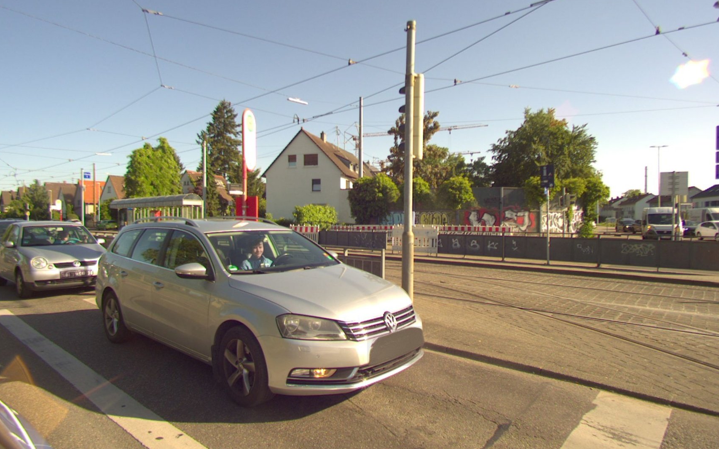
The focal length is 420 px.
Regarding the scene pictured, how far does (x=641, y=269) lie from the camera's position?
11.8 meters

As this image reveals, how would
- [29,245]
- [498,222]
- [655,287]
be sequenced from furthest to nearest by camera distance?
[498,222]
[655,287]
[29,245]

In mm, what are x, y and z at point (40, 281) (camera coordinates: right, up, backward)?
(-5854, -1018, -7635)

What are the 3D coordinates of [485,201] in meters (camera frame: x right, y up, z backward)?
(15.71, 2.87, -52.88)

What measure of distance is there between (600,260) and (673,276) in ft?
5.64

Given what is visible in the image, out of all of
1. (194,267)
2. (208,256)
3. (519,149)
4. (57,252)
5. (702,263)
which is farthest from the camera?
(519,149)

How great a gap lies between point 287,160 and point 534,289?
41512 millimetres

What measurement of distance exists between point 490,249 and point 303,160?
35835 millimetres

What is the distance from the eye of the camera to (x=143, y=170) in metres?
56.7

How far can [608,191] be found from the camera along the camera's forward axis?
33888mm

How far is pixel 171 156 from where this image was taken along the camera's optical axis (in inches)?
2412

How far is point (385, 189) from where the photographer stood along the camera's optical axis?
2955 centimetres

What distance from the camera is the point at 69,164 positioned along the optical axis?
26395 millimetres

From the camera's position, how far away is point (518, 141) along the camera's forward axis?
160 ft

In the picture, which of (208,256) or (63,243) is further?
(63,243)

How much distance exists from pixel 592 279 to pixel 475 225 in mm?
17581

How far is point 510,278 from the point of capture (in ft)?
38.0

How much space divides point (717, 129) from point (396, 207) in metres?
18.1

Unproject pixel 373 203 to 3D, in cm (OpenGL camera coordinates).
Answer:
(97, 147, -3015)

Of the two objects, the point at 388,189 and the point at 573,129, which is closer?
the point at 388,189

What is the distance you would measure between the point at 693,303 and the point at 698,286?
6.41ft

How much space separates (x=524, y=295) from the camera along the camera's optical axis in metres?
8.89

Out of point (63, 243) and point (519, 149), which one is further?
point (519, 149)
